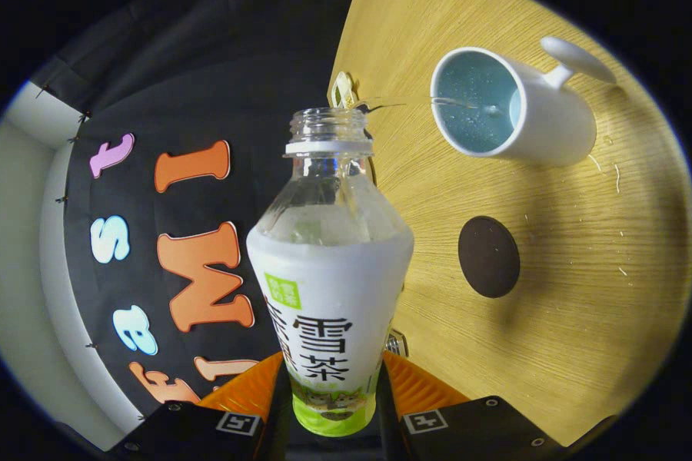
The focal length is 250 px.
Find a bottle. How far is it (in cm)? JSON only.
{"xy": [328, 243], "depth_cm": 7.0}
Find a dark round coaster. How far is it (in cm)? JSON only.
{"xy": [485, 247], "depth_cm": 25.1}
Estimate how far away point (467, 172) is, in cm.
25.7
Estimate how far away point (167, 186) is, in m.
0.719
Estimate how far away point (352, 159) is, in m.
0.080
